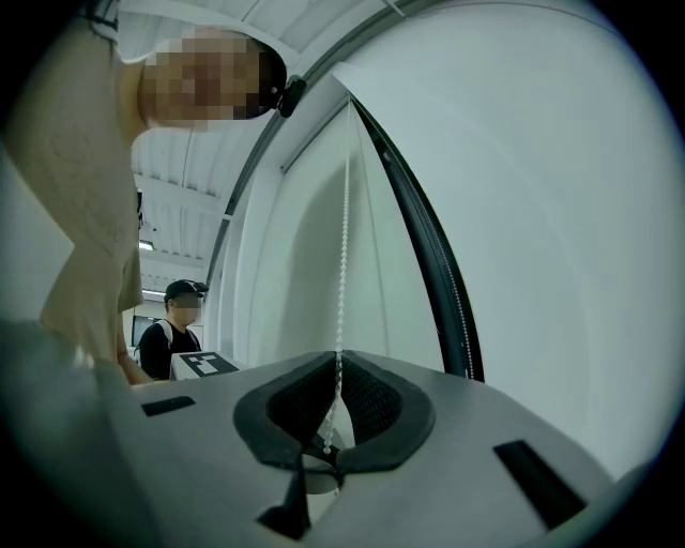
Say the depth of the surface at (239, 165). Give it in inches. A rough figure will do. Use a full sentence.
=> From the lens, the surface at (239, 165) is about 45 in away.
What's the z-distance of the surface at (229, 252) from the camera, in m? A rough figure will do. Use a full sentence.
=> From where the picture was taken, the surface at (229, 252) is about 1.52 m away.
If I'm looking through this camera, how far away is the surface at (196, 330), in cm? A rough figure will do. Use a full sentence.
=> The distance between the lens and the surface at (196, 330) is 418 cm.
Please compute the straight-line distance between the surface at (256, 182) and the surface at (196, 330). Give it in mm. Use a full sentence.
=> The real-world distance between the surface at (256, 182) and the surface at (196, 330) is approximately 5913 mm.
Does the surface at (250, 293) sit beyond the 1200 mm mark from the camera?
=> No
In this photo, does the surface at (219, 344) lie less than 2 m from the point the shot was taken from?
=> Yes
